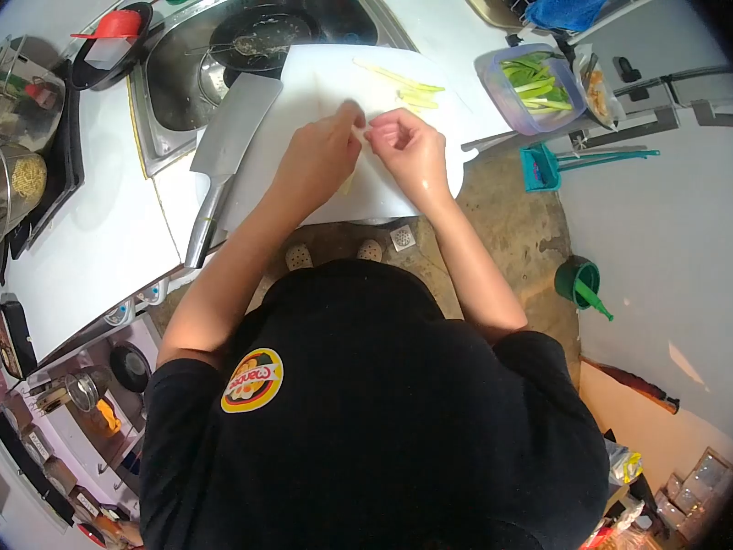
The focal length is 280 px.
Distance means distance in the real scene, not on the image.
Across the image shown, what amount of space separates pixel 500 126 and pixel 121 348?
1.778 meters

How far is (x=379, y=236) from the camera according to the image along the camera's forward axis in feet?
4.251

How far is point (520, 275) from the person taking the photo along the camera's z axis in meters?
1.442

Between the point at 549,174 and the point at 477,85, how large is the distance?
4.177 feet

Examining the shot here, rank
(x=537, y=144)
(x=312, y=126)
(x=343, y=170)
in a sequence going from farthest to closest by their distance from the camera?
(x=537, y=144) → (x=343, y=170) → (x=312, y=126)

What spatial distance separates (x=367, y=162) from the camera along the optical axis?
358mm

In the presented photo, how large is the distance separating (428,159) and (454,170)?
0.404 feet

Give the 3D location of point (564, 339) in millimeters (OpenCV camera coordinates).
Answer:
(1387, 444, 1577)

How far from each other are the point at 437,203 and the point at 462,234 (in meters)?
0.044

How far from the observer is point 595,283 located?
1.348 m

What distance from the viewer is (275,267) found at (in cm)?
122.5

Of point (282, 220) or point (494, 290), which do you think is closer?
point (282, 220)

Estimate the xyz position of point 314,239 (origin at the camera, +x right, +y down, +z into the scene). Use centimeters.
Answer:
(-23.5, -16.2, 126.4)

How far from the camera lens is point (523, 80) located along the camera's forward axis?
1.142ft

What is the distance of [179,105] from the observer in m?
0.422

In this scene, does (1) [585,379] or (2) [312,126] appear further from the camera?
(1) [585,379]

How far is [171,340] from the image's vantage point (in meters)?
0.241

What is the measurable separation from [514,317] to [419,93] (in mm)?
331

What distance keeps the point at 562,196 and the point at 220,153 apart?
176.1 centimetres

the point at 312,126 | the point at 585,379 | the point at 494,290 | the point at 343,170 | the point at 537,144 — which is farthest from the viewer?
the point at 585,379

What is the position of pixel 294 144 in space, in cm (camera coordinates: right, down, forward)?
(-7.0, -12.9, 25.3)

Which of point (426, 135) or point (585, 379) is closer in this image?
point (426, 135)

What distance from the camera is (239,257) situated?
0.254 m
